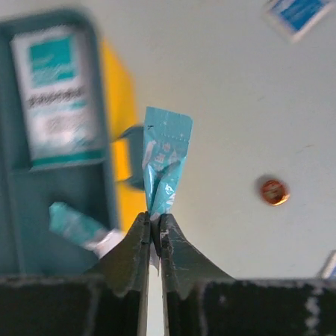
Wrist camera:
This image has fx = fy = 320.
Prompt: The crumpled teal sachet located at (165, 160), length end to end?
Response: around 4.4 centimetres

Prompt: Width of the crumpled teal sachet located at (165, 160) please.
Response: Probably around 1.6 centimetres.

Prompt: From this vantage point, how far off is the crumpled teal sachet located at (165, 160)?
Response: 13.0 centimetres or so.

